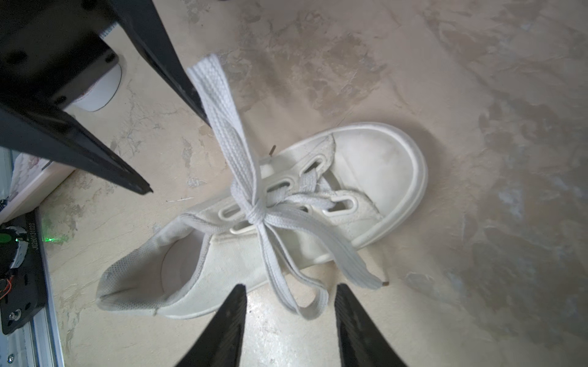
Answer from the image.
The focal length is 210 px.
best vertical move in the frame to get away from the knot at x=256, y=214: down
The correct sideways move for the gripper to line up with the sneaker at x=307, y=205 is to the right.
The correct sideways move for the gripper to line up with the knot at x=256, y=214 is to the left.
